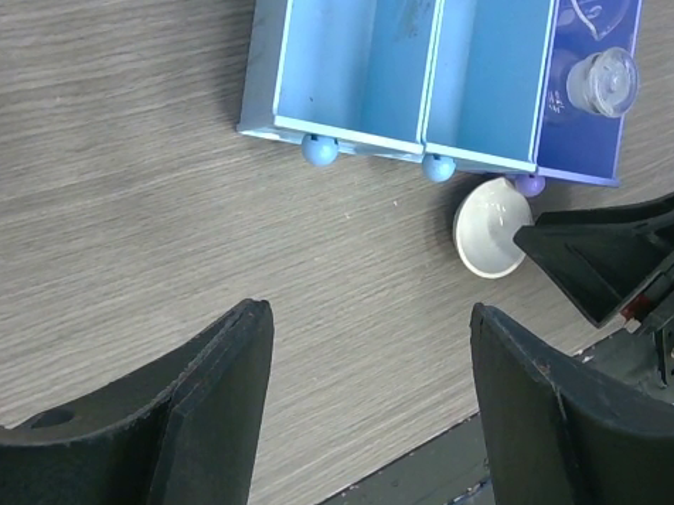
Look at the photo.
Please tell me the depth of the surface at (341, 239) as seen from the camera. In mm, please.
Around 342mm

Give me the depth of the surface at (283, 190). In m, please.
Around 0.32m

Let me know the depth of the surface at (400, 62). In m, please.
Around 0.29m

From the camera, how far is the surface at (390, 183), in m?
Around 0.35m

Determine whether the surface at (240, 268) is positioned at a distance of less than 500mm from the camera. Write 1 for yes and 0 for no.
1

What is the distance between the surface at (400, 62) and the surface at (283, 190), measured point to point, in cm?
Around 10cm

